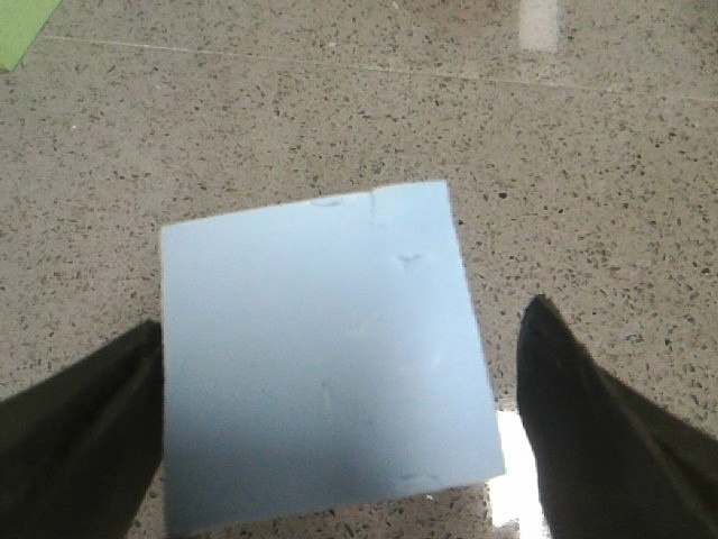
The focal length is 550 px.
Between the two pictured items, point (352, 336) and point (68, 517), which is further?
point (352, 336)

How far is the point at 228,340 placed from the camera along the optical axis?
3.76 inches

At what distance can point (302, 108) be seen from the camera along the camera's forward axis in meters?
0.268

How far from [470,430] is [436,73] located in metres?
0.216

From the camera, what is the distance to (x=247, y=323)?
0.097 metres

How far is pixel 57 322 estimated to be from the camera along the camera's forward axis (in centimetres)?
23.1

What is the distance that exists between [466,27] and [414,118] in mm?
61

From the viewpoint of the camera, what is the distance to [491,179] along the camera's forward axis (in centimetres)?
24.8

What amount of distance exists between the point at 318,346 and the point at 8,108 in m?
0.261

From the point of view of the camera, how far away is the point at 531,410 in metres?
0.102

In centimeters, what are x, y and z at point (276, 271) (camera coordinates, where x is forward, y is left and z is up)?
(10.0, 1.5, -0.4)

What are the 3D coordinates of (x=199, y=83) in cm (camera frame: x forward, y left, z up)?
(27.6, 8.0, 8.1)

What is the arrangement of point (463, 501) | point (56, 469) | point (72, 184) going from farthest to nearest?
point (72, 184), point (463, 501), point (56, 469)

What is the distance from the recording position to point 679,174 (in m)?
0.244

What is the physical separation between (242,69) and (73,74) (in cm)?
8.6

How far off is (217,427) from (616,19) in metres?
0.281

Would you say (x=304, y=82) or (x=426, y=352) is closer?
(x=426, y=352)

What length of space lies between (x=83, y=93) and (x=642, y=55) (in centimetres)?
27.4

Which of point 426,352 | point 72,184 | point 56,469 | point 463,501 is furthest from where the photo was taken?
point 72,184

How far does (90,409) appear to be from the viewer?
0.077m

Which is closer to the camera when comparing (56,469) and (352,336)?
(56,469)

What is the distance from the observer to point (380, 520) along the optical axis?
19.6cm

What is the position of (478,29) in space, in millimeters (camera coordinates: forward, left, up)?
(281, -60, 109)
